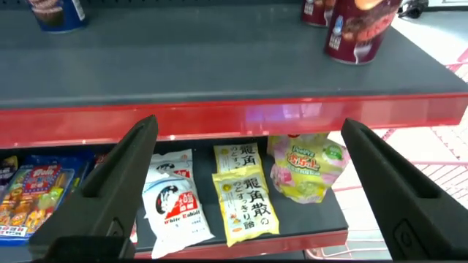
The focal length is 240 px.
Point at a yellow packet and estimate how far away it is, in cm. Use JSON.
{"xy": [247, 211], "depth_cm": 57.2}
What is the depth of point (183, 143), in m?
0.704
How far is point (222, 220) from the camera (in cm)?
57.5
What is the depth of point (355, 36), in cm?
27.8
